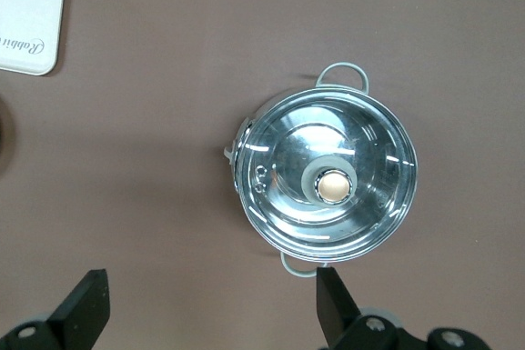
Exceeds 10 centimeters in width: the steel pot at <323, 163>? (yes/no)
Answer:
yes
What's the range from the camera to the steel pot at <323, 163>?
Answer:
~444 millimeters
